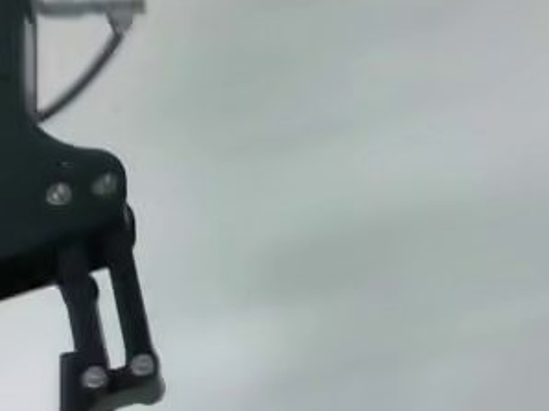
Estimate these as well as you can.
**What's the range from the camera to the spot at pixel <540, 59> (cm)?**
Approx. 47.6 cm

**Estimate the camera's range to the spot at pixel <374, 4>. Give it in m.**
Approx. 0.532 m

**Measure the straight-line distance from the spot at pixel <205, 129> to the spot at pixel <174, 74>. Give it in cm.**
Approx. 4.7 cm

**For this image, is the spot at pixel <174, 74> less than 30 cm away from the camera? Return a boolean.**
False

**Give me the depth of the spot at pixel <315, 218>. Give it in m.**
Approx. 0.451 m

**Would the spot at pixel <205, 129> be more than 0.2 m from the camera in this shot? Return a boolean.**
True

